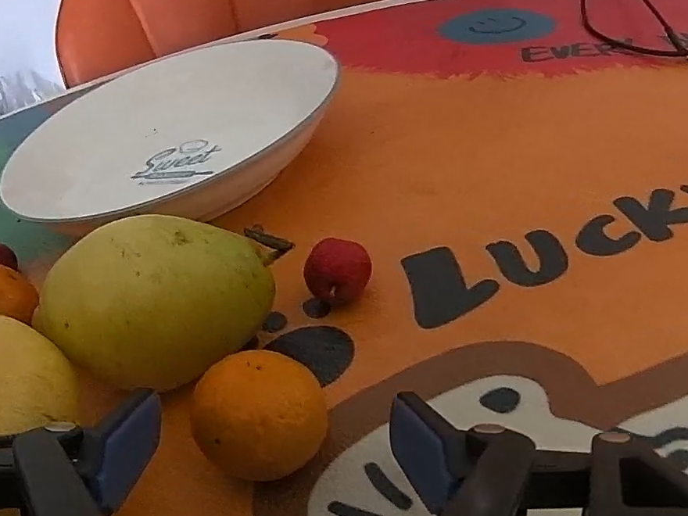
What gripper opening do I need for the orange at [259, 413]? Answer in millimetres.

40 mm

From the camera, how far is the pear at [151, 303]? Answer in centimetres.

17.7 cm

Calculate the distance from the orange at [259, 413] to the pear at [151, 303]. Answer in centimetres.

4.9 cm

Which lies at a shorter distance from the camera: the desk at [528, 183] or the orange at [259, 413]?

the orange

